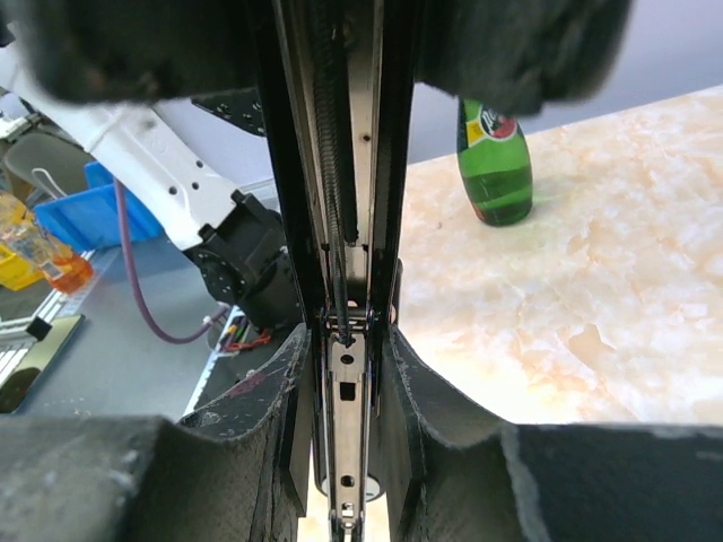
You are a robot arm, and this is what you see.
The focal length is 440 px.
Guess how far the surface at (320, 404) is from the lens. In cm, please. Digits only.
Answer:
14
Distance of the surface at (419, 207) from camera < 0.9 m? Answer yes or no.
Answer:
Yes
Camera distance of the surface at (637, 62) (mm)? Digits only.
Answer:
530
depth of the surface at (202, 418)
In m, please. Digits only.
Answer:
0.07
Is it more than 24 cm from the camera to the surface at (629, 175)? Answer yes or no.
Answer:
Yes
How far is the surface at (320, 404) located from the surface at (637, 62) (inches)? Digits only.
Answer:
24
